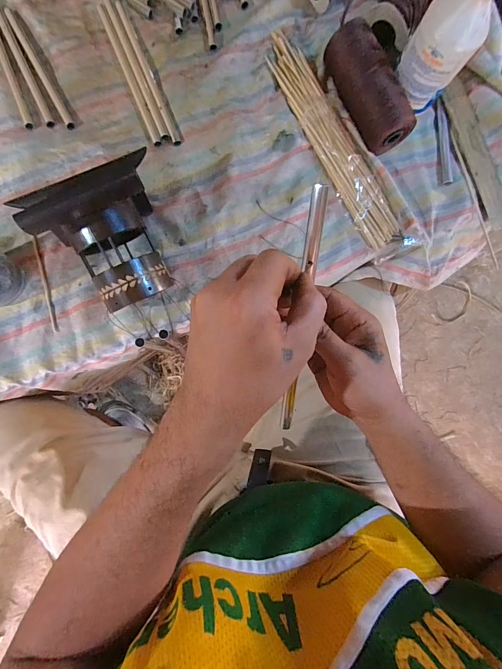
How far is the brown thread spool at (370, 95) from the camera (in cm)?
43.7
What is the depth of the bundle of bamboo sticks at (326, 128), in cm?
45.4
